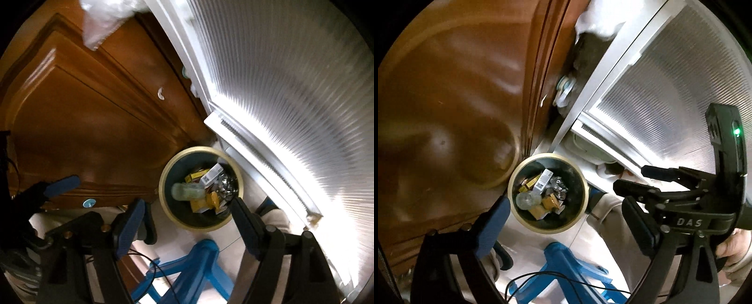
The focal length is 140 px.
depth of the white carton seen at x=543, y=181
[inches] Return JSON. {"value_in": 20.7}
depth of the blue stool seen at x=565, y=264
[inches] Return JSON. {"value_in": 16.6}
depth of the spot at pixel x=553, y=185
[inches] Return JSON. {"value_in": 21.2}
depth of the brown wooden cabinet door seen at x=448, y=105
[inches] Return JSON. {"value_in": 2.3}
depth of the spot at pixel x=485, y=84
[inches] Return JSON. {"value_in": 3.2}
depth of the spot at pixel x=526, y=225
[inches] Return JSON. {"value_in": 13.8}
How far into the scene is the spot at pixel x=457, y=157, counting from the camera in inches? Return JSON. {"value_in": 4.1}
